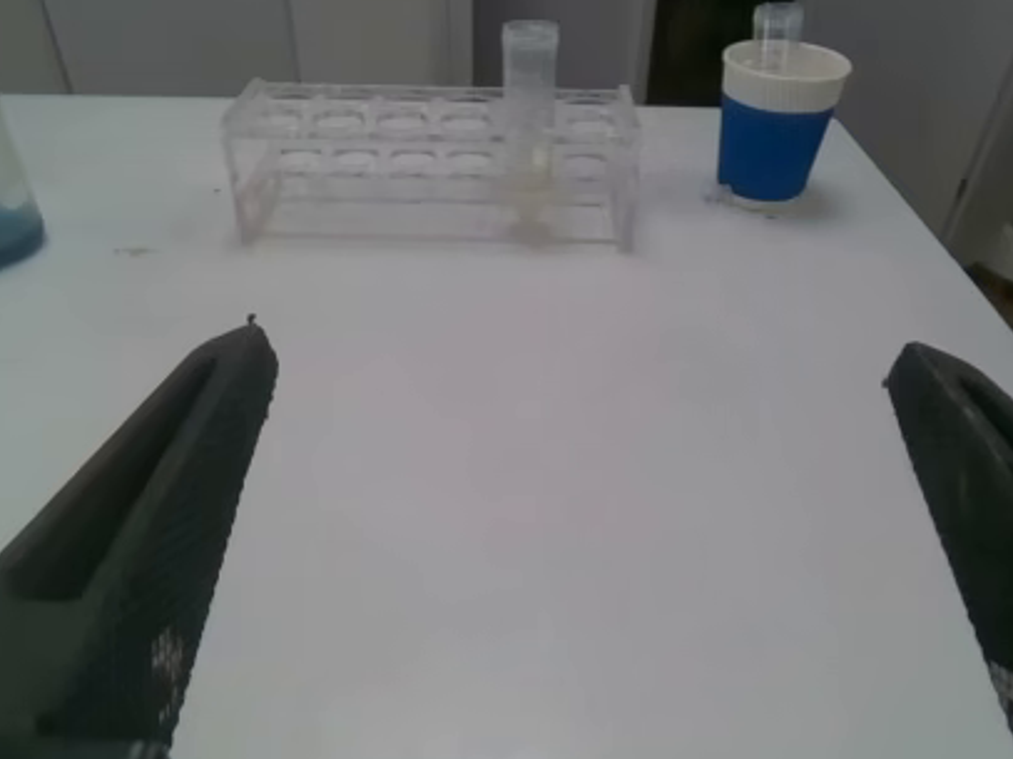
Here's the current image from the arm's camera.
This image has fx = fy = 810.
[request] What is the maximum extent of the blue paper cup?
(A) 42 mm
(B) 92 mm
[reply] B
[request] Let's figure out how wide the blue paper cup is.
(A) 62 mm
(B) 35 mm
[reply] A
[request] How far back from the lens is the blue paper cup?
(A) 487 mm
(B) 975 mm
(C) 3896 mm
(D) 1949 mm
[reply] A
